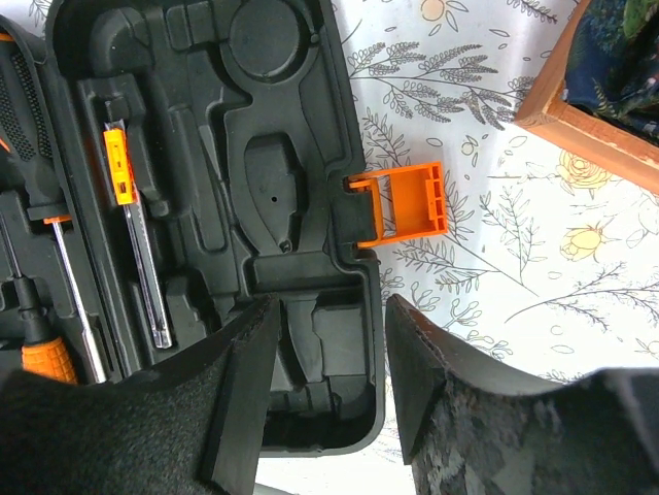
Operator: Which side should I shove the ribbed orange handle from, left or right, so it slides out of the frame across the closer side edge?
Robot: Right.
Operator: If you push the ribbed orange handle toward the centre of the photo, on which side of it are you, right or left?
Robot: Left.
